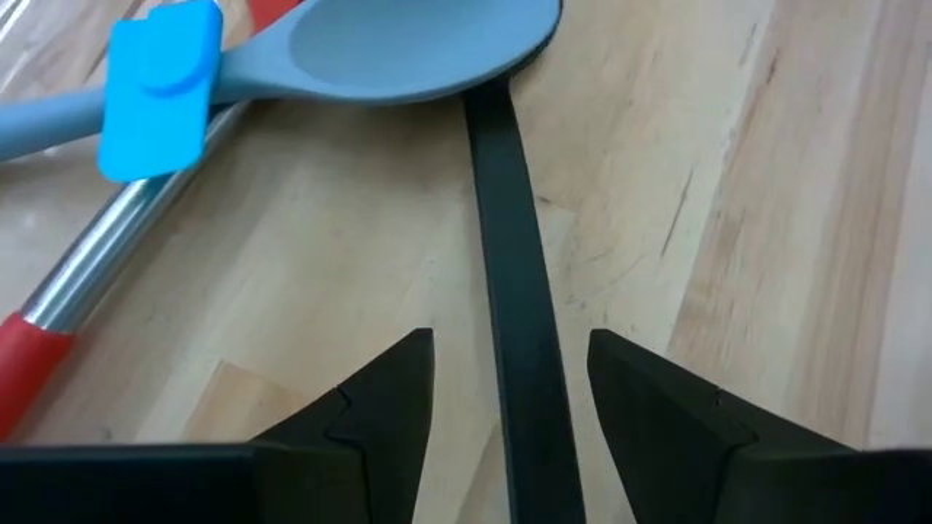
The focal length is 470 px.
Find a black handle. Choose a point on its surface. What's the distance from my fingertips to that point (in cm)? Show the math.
Where the fingertips would meet: pixel (513, 349), depth: about 11.0 cm
Black handle: pixel (508, 249), depth: about 14.4 cm
Forward = object depth - fingertip depth = 14.4 - 11.0 = 3.4 cm
Right of the fingertips: about 0.2 cm
Down from the fingertips: about -2.4 cm
Total distance = sqrt(forward^2 + right^2 + down^2) = sqrt(3.4^2 + 0.2^2 + (-2.4)^2) = 4.2 cm
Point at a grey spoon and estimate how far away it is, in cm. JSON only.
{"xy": [382, 50], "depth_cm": 14.6}
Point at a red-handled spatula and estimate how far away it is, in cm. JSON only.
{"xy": [60, 328], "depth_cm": 13.1}
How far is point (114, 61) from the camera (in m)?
0.130
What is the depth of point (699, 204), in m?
0.175
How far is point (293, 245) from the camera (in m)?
0.157
